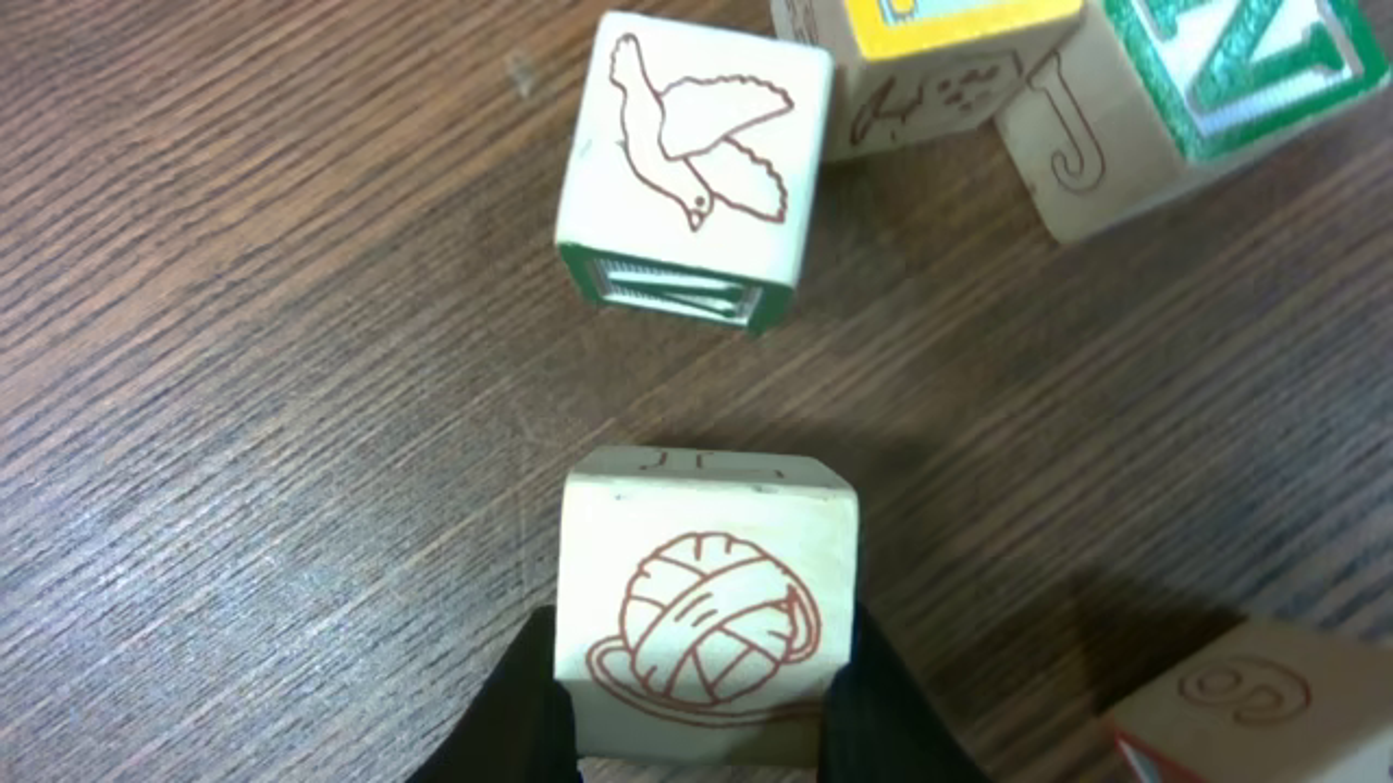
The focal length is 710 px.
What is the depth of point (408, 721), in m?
0.105
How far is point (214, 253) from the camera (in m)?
0.112
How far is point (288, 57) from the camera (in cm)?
11.5
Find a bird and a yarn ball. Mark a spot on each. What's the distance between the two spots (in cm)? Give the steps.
Bird: at (697, 133), depth ≈ 8.3 cm
Yarn ball: at (708, 620), depth ≈ 7.5 cm
Offset across the image ≈ 5.5 cm
Depth offset = 8.3 - 7.5 = 0.8 cm
Total distance = √(offset across the image² + depth offset²) = √(5.5² + 0.8²) = 5.6 cm
